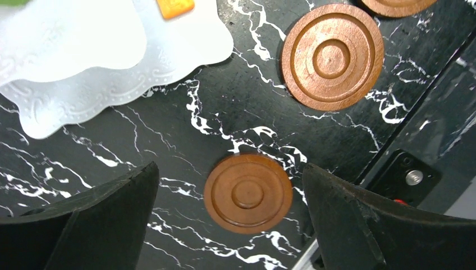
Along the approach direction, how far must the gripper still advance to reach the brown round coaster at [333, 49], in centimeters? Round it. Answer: about 16 cm
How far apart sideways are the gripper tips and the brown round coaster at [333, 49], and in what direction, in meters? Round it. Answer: 0.11 m right
